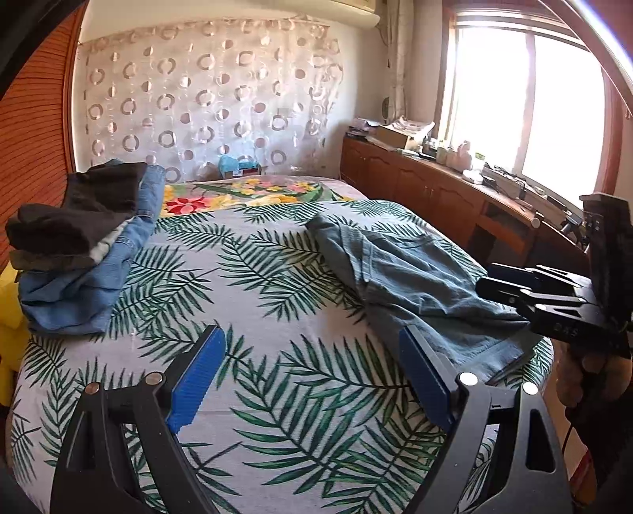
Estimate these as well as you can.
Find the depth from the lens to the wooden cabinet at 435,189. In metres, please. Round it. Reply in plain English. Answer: The camera sees the wooden cabinet at 435,189 at a depth of 1.4 m.
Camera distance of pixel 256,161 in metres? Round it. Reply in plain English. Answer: Along the camera's viewing axis, pixel 256,161 is 2.1 m out.
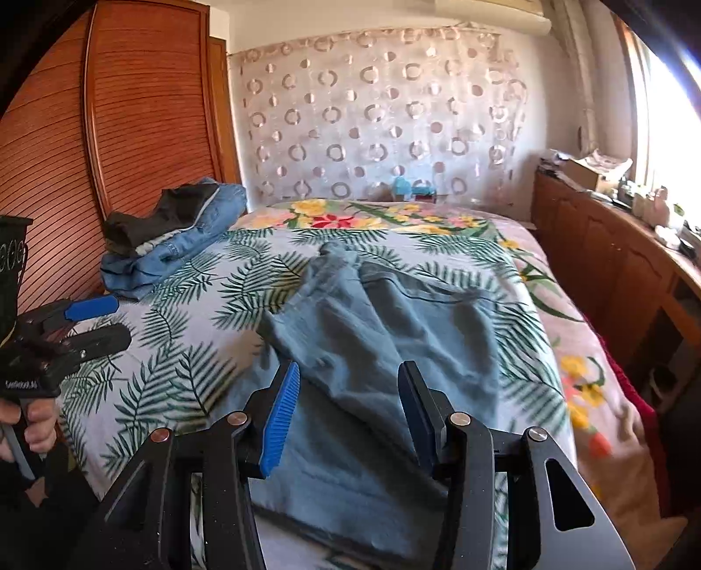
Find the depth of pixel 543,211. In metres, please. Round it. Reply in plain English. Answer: The camera sees pixel 543,211 at a depth of 1.7 m.
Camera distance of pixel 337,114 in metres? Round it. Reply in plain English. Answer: Along the camera's viewing axis, pixel 337,114 is 2.0 m out.
